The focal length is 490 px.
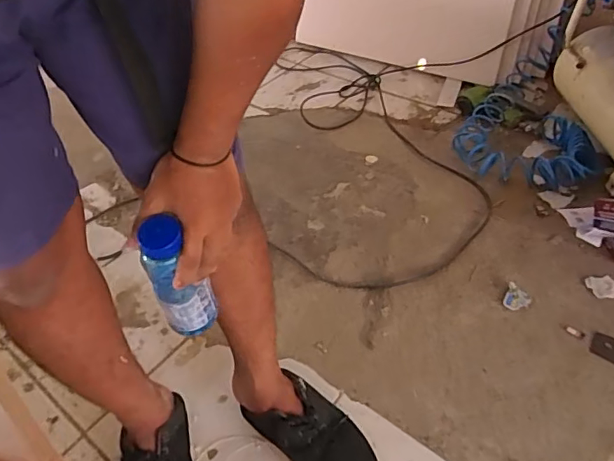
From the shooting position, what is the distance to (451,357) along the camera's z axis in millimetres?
919

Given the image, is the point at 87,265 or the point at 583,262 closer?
the point at 87,265

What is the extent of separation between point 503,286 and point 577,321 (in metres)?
0.150

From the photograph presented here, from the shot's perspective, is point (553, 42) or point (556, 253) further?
point (553, 42)

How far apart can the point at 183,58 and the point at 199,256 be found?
0.639 feet

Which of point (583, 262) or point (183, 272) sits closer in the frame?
point (183, 272)

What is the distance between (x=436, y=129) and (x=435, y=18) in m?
0.499

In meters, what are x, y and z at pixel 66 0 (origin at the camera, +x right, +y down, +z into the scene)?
(-0.206, -0.201, 0.423)

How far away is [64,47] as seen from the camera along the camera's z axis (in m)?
0.459

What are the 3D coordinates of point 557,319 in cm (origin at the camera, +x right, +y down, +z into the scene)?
(49.2, 16.9, 94.3)

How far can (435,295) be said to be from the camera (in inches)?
40.21

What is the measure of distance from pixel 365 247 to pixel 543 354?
41.4 centimetres

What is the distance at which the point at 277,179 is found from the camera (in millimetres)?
1322

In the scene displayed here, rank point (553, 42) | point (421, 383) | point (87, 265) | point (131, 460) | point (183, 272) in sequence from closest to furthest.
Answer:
point (183, 272) < point (87, 265) < point (131, 460) < point (421, 383) < point (553, 42)

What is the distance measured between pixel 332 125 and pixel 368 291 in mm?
640

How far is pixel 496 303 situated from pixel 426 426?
29.5 centimetres

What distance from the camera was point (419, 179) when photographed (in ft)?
4.125

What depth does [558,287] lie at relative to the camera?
38.88 inches

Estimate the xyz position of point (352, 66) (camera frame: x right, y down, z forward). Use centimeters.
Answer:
(17.4, -60.9, 173.8)

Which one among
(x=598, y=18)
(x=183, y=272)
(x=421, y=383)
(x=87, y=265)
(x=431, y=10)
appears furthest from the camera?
(x=431, y=10)

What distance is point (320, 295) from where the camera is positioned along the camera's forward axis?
1.039 meters

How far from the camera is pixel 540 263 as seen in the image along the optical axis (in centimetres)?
103.3

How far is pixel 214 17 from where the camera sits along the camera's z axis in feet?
1.149
